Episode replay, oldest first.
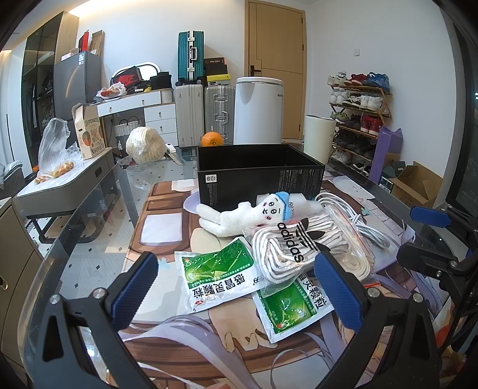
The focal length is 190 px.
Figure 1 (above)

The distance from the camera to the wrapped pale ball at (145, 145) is 430 mm.
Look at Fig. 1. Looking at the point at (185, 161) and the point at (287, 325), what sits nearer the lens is the point at (287, 325).
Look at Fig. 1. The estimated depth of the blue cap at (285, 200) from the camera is 204 mm.
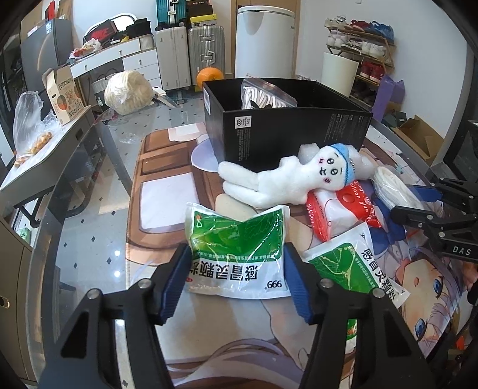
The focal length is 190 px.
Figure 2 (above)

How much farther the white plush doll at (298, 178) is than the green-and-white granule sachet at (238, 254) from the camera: 23 mm.
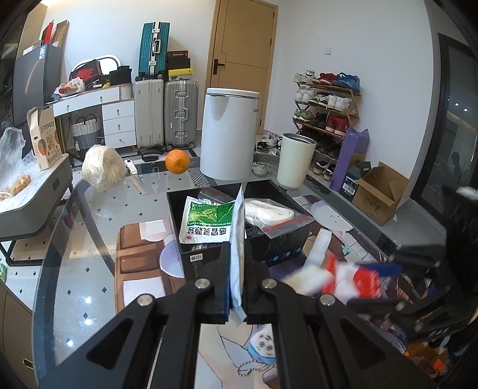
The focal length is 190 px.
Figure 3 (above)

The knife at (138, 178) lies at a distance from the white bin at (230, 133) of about 258 mm.
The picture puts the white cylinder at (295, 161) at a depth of 412 mm.
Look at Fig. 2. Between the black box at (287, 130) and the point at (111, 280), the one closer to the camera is the black box at (287, 130).
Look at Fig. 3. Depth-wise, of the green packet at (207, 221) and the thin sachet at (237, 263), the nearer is the thin sachet.
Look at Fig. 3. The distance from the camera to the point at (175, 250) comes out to 257 mm.
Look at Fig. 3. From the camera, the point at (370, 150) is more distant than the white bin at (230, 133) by 918 mm.
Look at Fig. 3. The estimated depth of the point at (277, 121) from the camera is 2437 mm.
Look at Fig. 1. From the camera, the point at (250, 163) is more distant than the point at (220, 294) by 187 mm.
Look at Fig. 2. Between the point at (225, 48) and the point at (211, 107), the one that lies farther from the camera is the point at (225, 48).
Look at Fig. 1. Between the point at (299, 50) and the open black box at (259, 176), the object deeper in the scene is the point at (299, 50).
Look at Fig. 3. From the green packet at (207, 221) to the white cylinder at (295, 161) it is 269 mm.
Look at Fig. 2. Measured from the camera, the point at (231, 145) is 145 mm away.
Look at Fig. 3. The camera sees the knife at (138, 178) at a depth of 426 mm.
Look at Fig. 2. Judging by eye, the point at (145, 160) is 207 mm from the camera.
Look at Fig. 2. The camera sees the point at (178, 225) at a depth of 146 mm.
